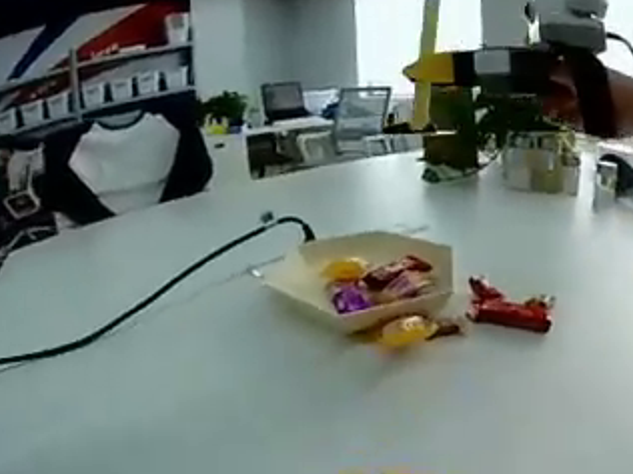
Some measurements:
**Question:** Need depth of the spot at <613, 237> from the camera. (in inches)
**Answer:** 22.2 inches

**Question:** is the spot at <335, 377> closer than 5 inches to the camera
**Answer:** no

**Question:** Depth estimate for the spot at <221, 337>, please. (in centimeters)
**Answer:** 40.8 centimeters

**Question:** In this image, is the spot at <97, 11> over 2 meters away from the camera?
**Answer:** yes

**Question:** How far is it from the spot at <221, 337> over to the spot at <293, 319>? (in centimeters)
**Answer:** 7.7 centimeters

